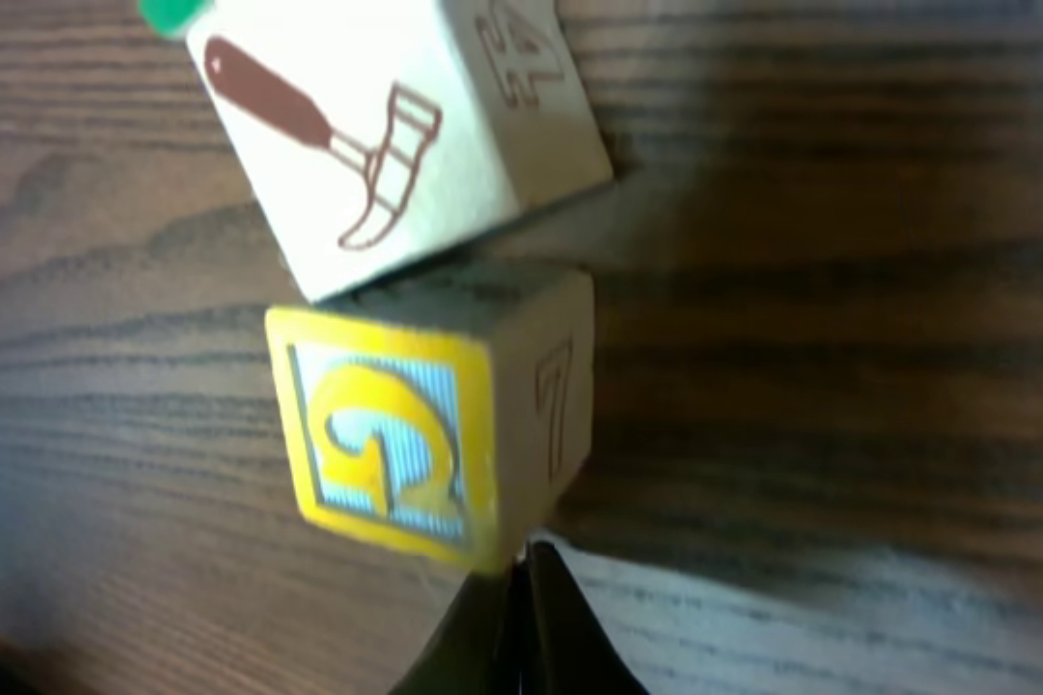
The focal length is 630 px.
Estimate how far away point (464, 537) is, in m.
0.07
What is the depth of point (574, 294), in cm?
8.1
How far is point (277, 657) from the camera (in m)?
0.16
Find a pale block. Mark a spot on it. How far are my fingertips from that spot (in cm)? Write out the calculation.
Where the fingertips would meet: at (516, 575), depth ≈ 9.5 cm
Pale block: at (435, 365), depth ≈ 6.5 cm
Forward = object depth - fingertip depth = 6.5 - 9.5 = -3.0 cm
Right of the fingertips ≈ -0.8 cm
Down from the fingertips ≈ -3.3 cm
Total distance = sqrt(forward^2 + right^2 + down^2) = sqrt((-3.0)^2 + (-0.8)^2 + (-3.3)^2) = 4.5 cm
